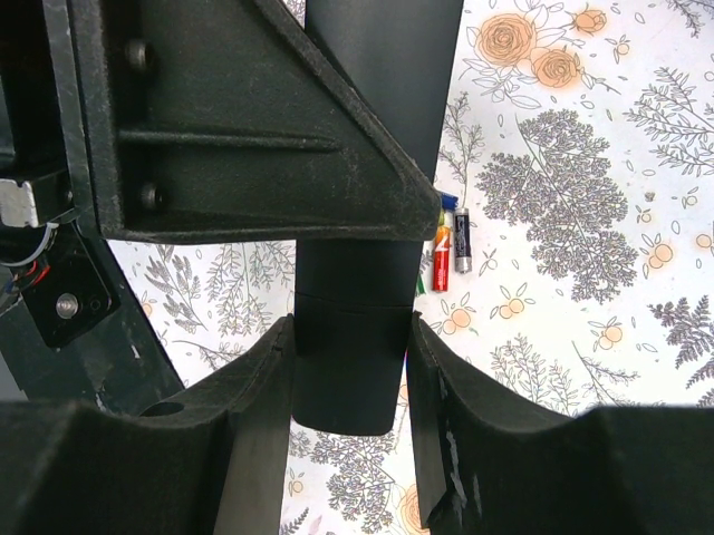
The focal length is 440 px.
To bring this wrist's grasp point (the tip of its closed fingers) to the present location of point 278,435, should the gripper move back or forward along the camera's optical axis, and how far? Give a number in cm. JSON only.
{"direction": "back", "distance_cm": 4.8}

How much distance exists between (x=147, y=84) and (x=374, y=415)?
12.0 centimetres

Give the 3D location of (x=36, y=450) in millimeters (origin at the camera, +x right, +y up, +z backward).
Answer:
(-24, -13, -32)

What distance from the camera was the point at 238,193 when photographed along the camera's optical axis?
0.108m

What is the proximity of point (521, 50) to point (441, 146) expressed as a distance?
0.087 meters

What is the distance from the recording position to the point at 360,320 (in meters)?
0.137

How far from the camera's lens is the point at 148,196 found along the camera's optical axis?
10.0 cm

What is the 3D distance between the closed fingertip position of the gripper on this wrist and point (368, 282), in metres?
0.024

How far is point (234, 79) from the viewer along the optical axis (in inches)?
3.87

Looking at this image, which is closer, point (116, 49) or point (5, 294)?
point (116, 49)

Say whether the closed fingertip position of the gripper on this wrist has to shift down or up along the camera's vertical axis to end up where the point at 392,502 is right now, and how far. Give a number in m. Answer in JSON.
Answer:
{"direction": "down", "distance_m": 0.134}

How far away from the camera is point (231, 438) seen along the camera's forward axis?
0.064 meters

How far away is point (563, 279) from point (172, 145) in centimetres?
25.6

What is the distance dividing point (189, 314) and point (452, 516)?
29.4 centimetres

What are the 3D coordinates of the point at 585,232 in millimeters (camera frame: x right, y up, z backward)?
(148, 26, -283)

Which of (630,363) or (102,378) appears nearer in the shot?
(630,363)

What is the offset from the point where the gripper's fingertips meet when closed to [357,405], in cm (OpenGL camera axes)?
(0.1, -2.6, -0.1)

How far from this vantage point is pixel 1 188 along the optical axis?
0.263 feet

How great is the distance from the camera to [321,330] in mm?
139

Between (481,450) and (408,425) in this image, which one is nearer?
(481,450)

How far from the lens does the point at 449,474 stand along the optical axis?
0.242ft

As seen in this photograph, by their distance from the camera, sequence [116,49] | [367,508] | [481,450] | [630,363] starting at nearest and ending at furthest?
[481,450] → [116,49] → [630,363] → [367,508]

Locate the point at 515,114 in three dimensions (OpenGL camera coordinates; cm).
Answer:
(10.9, 10.9, -29.9)

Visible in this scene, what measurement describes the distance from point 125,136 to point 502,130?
26.6cm

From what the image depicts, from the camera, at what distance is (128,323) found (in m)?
0.342

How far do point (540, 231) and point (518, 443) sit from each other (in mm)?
268

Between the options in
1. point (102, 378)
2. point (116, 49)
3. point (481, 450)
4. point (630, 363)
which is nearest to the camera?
point (481, 450)
